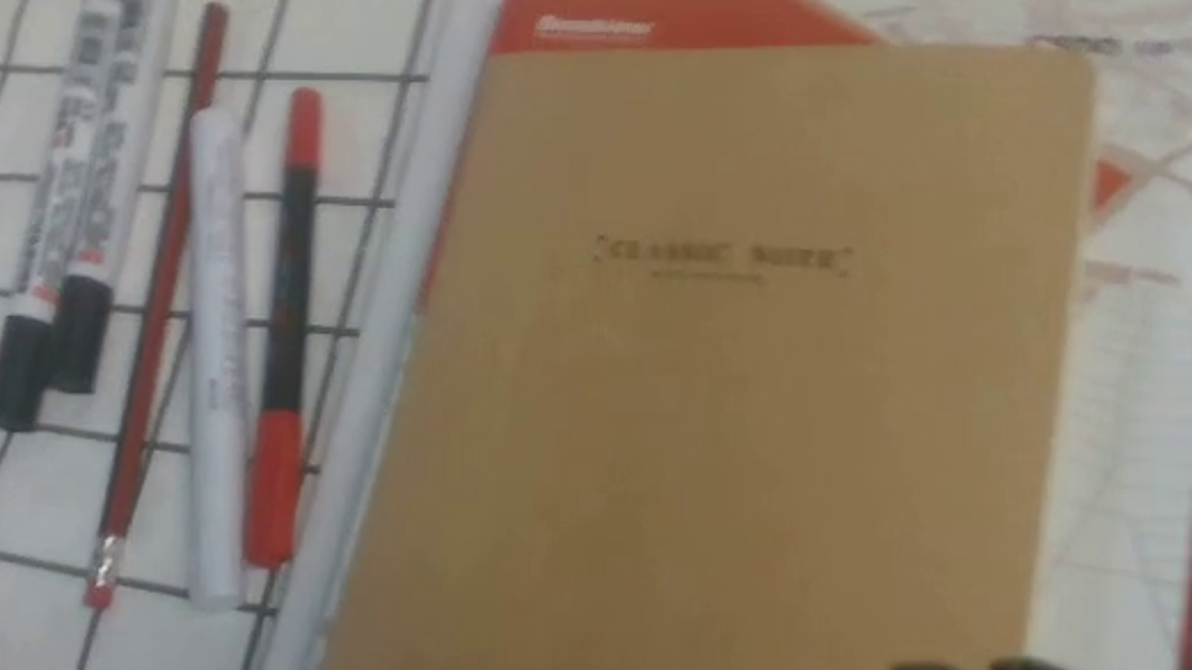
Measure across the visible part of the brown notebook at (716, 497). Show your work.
True size ~ 14.9 cm
Opposite edges: (396, 406), (1030, 586)
Apparent size = sqrt((1030 - 396)**2 + (586 - 406)**2) = 659 px
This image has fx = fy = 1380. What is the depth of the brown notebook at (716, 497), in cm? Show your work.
Distance from the camera = focal length * true size / apparent size = 1380 * 14.9 / 659 = 31.2 cm
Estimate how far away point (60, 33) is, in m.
0.445
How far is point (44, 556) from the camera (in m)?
0.379
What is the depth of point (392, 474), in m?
0.335
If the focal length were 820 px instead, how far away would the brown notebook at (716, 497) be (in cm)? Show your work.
Distance from the camera = focal length * true size / apparent size = 820 * 14.9 / 659 = 18.5 cm
